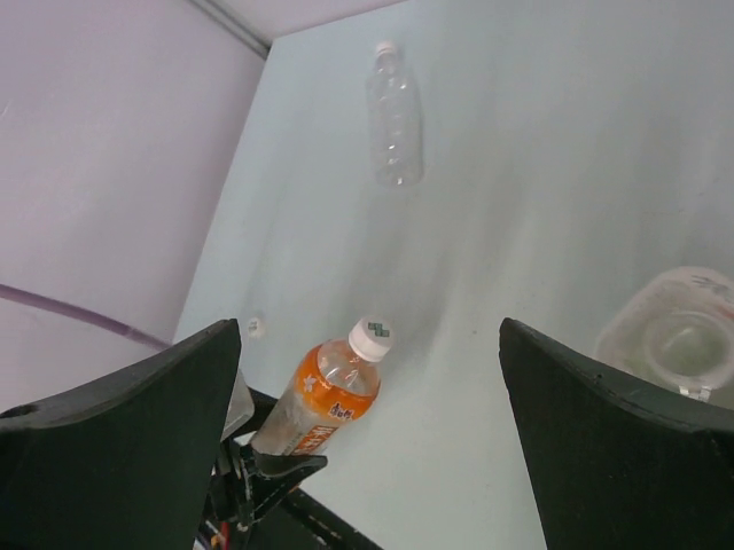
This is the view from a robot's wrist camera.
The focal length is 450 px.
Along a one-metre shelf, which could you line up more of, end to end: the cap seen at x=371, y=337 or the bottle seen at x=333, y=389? the cap
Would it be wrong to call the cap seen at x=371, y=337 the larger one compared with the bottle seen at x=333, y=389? yes
